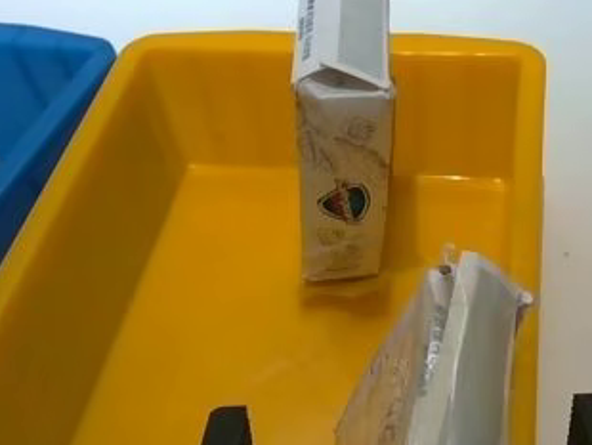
From the viewpoint of this photo, the small yellow tray located at (151, 373) is 31 centimetres away.
The distance between the camera and point (499, 35) comes out to 43 centimetres.
The distance separating the small yellow tray located at (151, 373) and the leaning carton located at (440, 400) is roughly 18 centimetres.
